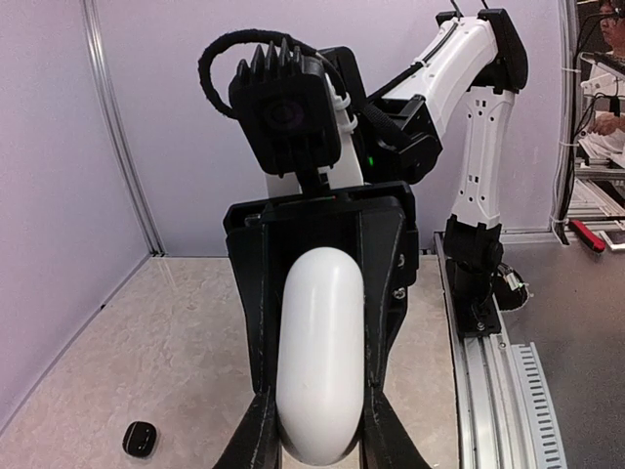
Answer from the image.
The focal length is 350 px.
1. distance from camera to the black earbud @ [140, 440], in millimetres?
357 millimetres
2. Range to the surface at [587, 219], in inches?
26.3 inches
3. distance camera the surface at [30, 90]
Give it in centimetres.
49.3 centimetres
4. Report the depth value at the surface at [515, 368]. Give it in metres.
0.393 metres
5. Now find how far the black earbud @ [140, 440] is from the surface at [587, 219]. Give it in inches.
39.6 inches
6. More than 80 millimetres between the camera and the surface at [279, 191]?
Yes
